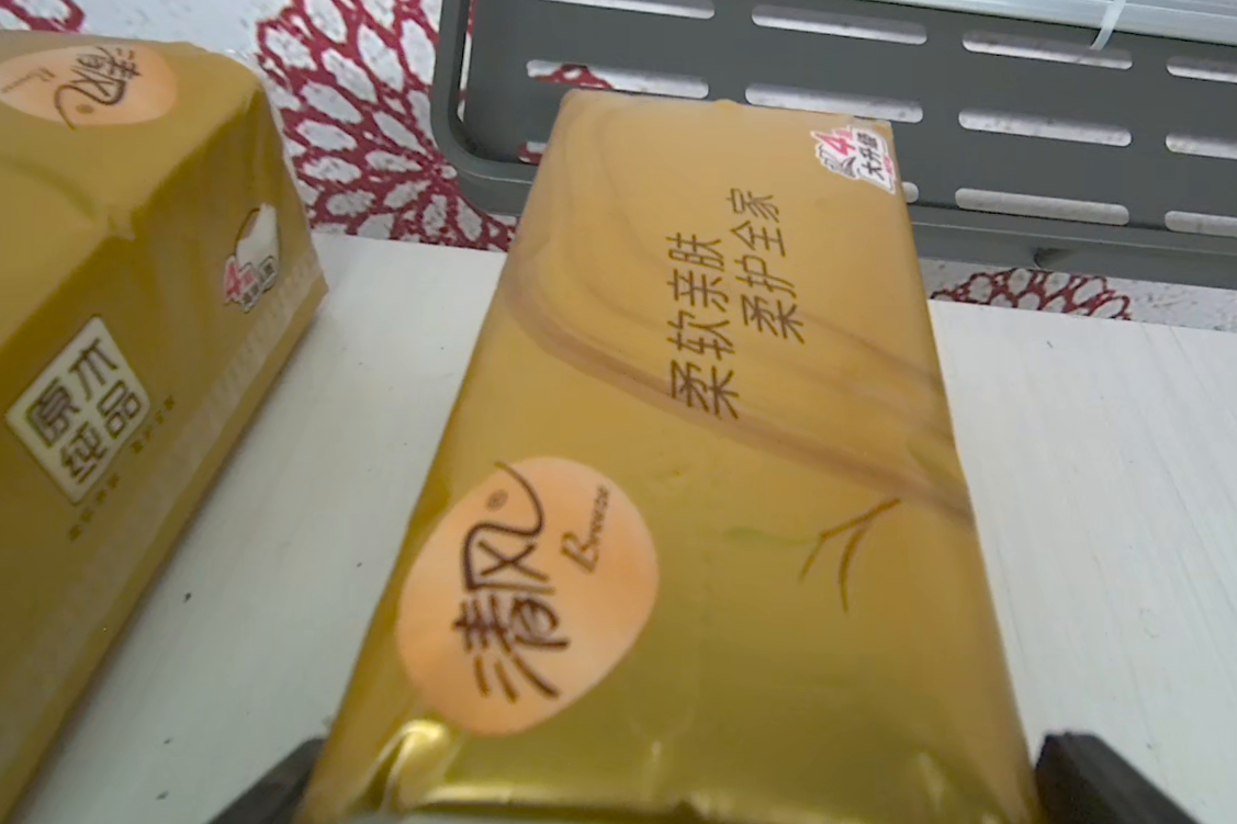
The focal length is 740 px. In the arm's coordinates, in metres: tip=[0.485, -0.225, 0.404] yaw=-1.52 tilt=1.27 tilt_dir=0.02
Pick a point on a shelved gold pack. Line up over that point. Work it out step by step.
Shelved gold pack: pixel (697, 492)
Spot straight below the gripper: (720, 774)
Error right in the picture ≈ -0.007 m
Error up in the picture ≈ 0.019 m
Picture right, in the arm's axes = (cos(yaw), sin(yaw)) = (cos(-1.52), sin(-1.52)) = (0.051, -0.999)
Picture up, in the arm's axes = (-sin(yaw), cos(yaw)) = (0.999, 0.051)
Move = error right * picture right + error up * picture up = -0.007 * (0.051, -0.999) + 0.019 * (0.999, 0.051) = (0.019, 0.008) m
Target = tip + move = (0.485, -0.225) + (0.019, 0.008) = (0.504, -0.217) m
Distance to move = sqrt(0.019^2 + 0.008^2) = 0.021 m
Lined up already (within 0.02 m)? 0.021 >= 0.02, so no
